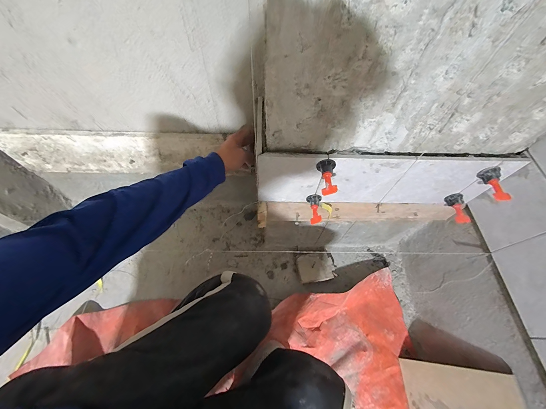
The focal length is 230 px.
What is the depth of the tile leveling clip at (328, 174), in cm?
39.6
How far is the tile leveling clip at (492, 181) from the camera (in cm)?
41.1
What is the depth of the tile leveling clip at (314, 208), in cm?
49.1
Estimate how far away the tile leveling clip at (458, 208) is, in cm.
49.4
